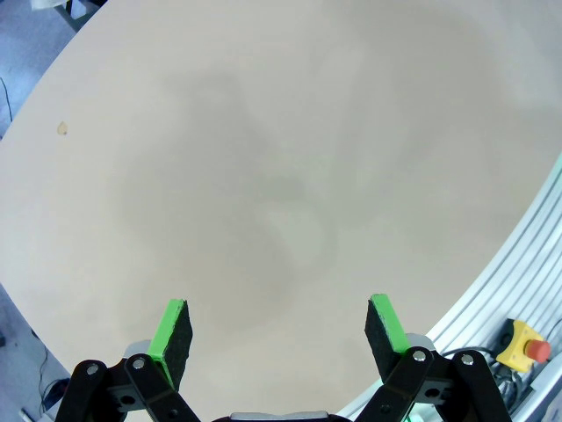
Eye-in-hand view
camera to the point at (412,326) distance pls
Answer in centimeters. 32.6 centimetres
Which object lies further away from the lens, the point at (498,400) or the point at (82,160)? the point at (82,160)
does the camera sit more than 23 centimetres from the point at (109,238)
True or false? true
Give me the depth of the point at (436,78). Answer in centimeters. 31.4 centimetres
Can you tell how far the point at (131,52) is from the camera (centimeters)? 32.1 centimetres
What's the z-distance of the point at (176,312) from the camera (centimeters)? 12.7 centimetres
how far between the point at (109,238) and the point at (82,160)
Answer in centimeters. 10.1 centimetres
